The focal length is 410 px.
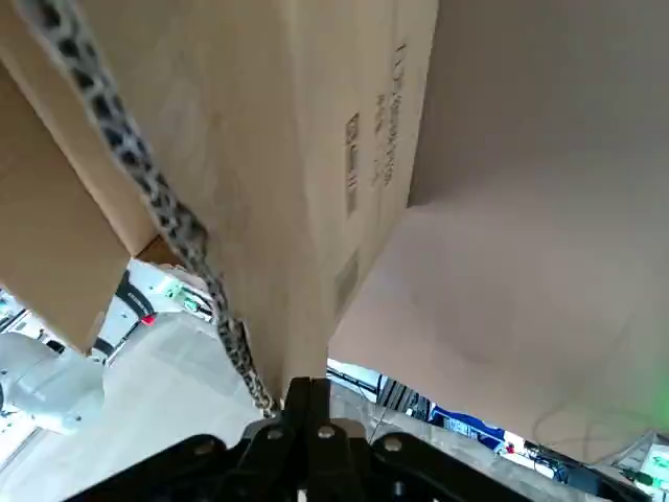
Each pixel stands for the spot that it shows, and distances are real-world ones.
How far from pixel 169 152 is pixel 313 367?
0.602 ft

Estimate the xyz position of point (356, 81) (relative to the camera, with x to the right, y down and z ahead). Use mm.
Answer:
(11, -93, 218)

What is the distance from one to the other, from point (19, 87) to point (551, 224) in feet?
1.475

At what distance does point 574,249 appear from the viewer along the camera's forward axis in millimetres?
394

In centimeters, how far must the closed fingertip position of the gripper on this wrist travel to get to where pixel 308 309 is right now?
9.2

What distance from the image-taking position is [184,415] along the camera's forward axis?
1424 mm

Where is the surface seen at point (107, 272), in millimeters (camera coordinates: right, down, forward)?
(-227, 19, 399)

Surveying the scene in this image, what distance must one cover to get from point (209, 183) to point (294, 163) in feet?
0.200

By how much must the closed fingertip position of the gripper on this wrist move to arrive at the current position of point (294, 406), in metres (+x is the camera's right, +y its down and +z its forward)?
(-0.004, -0.007, -0.029)

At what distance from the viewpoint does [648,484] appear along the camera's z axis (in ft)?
1.980

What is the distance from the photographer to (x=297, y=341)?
227mm

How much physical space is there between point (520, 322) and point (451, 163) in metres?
0.243

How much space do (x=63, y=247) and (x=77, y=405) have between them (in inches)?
21.42

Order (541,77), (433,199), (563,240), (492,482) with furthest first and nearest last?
(433,199) > (563,240) > (541,77) > (492,482)

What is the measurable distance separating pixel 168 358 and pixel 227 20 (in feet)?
5.327

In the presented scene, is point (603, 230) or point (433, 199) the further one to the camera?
point (433, 199)

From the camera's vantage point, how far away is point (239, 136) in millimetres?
140

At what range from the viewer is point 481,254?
45.9 centimetres

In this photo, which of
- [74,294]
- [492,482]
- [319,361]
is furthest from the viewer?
[74,294]

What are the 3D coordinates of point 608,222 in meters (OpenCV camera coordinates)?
(0.242, -0.027, 0.355)

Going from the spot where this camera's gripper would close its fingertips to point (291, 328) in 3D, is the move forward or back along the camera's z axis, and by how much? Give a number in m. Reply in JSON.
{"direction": "forward", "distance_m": 0.060}

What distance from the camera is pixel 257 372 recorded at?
0.584 ft

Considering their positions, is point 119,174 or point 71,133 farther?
point 119,174

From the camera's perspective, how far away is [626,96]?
0.283 meters

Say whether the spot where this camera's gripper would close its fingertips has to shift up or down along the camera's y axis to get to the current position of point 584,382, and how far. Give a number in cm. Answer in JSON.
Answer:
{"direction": "down", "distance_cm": 11.7}

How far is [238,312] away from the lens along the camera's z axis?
156mm

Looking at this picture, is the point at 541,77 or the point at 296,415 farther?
the point at 541,77
